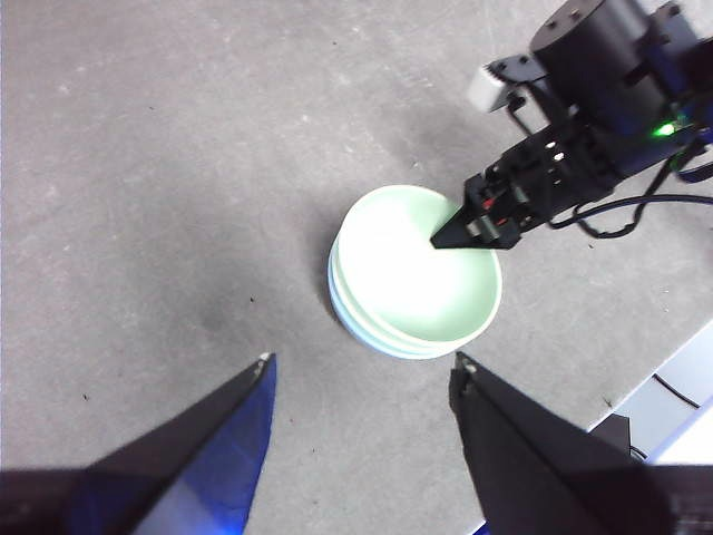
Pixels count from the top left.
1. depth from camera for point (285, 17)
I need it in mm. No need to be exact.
About 624 mm
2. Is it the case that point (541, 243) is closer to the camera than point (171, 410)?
No
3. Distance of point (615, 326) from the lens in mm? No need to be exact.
About 496 mm
